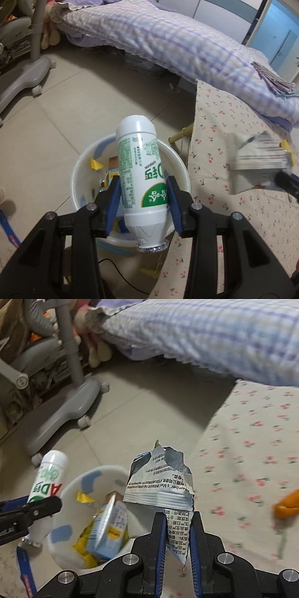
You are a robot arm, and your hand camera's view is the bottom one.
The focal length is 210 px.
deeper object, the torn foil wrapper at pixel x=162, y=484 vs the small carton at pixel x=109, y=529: the small carton
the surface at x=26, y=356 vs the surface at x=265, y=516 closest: the surface at x=265, y=516
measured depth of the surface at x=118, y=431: 94 cm
